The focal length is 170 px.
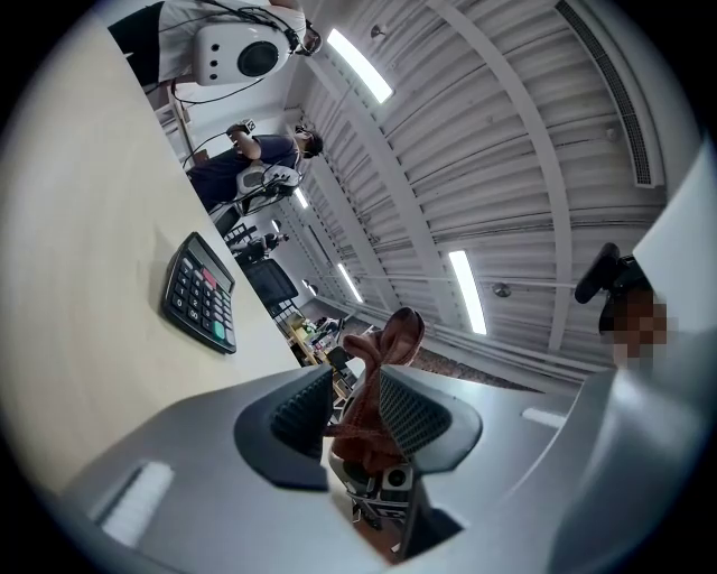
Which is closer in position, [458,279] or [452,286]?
[458,279]

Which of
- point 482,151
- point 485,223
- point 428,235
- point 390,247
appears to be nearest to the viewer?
point 482,151

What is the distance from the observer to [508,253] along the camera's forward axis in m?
1.64

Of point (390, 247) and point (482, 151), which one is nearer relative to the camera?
point (482, 151)

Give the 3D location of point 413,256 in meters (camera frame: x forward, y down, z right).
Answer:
(3.036, -0.500, 1.067)

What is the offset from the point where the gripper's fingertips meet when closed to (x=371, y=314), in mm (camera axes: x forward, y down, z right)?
(4532, 833, 397)

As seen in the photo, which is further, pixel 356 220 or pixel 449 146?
pixel 356 220

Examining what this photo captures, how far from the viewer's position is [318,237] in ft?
14.81

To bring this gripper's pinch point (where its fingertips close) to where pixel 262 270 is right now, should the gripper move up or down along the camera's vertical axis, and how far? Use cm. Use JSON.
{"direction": "up", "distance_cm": 15.8}

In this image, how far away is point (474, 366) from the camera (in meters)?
2.27

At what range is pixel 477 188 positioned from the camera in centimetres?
153.6

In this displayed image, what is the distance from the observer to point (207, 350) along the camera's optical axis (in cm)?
16.6

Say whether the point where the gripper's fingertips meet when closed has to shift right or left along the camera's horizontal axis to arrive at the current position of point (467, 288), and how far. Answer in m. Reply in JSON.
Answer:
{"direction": "right", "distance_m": 1.272}

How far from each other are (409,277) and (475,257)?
1.17 metres

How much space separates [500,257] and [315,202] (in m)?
4.56

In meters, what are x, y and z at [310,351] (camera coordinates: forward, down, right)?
(1.379, 0.599, -0.400)

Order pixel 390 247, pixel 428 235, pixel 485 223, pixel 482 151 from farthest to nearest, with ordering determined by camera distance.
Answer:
pixel 390 247
pixel 428 235
pixel 485 223
pixel 482 151

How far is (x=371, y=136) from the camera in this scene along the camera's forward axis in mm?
1942

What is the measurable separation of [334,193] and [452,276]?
2893mm

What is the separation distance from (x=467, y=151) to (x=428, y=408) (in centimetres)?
230.2

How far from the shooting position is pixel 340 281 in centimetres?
474.6

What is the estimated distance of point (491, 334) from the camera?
244.5 centimetres

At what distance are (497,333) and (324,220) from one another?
193.57 inches

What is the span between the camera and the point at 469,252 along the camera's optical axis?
208.3cm

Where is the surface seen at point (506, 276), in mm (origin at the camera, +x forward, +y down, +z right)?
(1789, -86, 1979)

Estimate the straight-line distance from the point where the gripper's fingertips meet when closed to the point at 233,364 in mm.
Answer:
229

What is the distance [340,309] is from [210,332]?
16.150 ft
